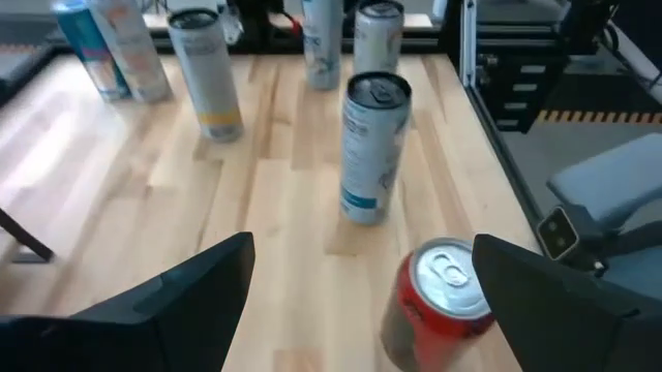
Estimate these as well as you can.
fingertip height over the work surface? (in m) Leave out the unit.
0.215
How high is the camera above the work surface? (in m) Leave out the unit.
0.310
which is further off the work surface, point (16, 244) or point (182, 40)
point (182, 40)
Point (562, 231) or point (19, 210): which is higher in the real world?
point (562, 231)
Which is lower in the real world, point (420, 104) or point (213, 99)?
point (420, 104)
